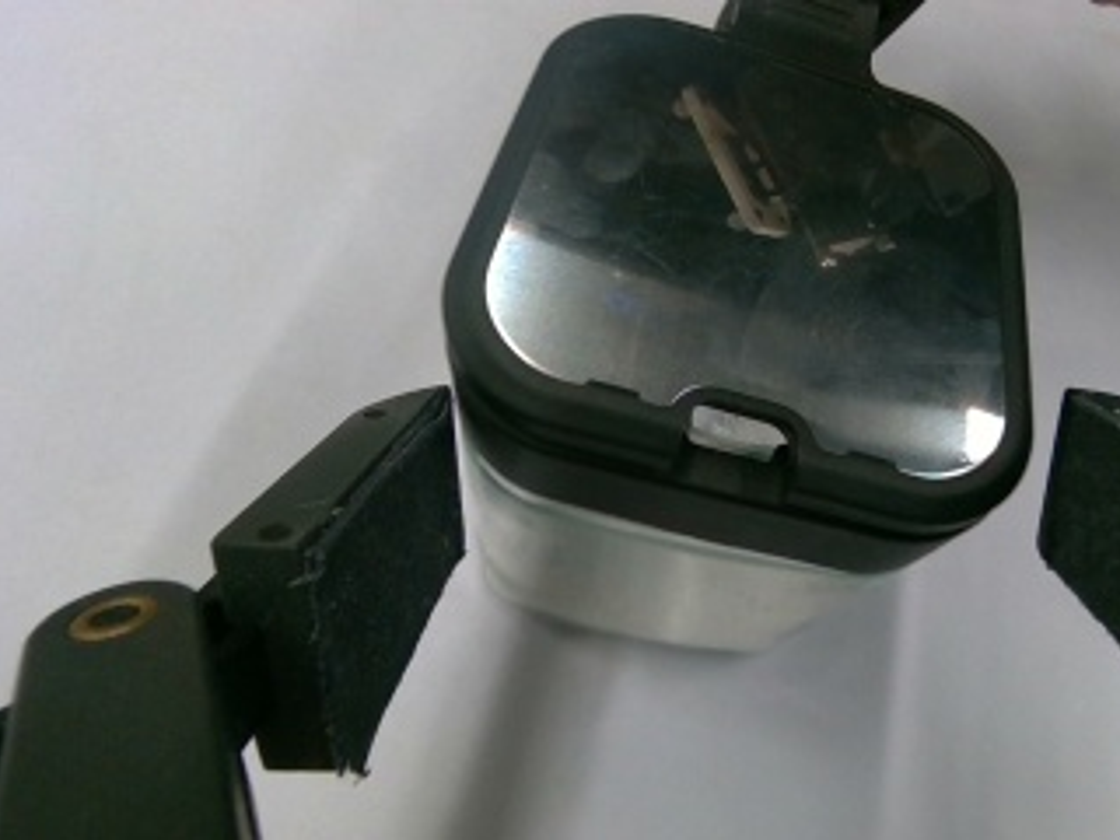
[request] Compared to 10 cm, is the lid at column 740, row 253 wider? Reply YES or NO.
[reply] NO
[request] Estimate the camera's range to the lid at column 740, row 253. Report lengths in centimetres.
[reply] 10.6 cm
